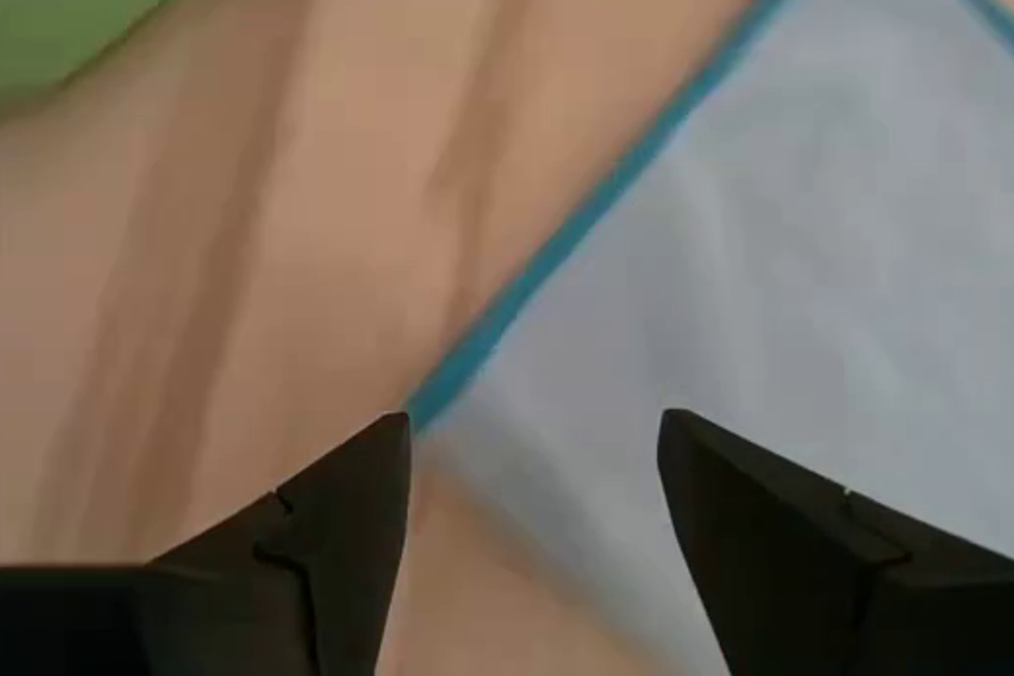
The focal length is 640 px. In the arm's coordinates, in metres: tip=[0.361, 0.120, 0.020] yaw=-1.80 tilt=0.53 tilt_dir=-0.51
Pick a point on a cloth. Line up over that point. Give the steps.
Cloth: pixel (810, 279)
Spot straight below the gripper: (498, 433)
Error right in the image ≈ 0.080 m
Error up in the image ≈ 0.037 m
Image right, in the arm's axes = (cos(yaw), sin(yaw)) = (cos(-1.80), sin(-1.80)) = (-0.227, -0.974)
Image up, in the arm's axes = (-sin(yaw), cos(yaw)) = (0.974, -0.227)
Move = error right · image right + error up · image up = 0.080 · (-0.227, -0.974) + 0.037 · (0.974, -0.227) = (0.018, -0.086) m
New position = tip + move = (0.361, 0.120) + (0.018, -0.086) = (0.379, 0.034) m
Length of the move = √(0.018² + (-0.086)²) = 0.088 m
Lined up before moving (within 0.02 m)? 0.088 ≥ 0.02, so no
